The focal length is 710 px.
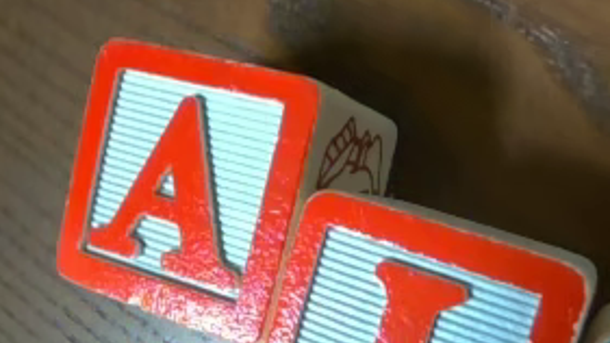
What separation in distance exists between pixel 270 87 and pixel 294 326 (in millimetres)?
26

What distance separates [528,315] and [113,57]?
55 mm

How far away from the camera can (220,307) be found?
7.7 centimetres

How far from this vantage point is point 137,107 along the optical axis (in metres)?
0.084

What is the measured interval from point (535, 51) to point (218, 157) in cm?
4.6

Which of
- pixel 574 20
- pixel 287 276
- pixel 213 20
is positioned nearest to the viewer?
pixel 287 276

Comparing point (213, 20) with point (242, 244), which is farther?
point (213, 20)

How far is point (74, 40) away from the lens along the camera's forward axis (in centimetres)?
12.7

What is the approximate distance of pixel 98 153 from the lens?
0.085 meters

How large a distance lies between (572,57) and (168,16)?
0.209 ft

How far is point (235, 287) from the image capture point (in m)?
0.077

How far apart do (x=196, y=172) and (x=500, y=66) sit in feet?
0.148

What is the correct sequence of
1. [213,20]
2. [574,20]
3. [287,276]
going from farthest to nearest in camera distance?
[213,20], [574,20], [287,276]

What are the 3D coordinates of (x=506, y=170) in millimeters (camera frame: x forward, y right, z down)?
(96, 28, 0)

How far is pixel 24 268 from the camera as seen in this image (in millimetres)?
127

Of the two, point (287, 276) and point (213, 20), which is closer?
point (287, 276)

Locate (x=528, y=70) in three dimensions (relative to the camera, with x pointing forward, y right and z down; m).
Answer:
(0.096, 0.030, -0.013)

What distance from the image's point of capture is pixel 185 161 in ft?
0.264

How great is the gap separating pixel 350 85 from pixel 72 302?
62 mm

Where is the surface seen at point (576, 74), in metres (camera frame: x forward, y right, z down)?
(0.093, 0.036, -0.013)

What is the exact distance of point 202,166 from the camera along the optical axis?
8.0 centimetres

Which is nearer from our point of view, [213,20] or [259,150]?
[259,150]

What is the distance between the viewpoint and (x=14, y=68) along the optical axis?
0.432ft
